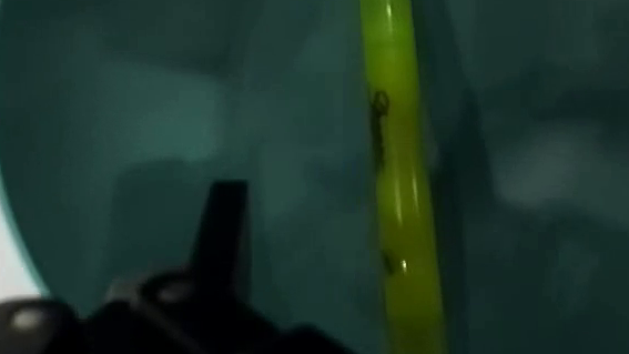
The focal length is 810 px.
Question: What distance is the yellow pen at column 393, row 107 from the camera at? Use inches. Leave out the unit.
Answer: 7.8

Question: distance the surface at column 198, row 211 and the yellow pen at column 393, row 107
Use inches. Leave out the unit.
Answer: 2.2

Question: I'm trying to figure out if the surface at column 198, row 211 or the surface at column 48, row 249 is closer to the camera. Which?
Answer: surface at column 48, row 249

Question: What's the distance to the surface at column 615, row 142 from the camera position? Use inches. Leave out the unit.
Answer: 8.6

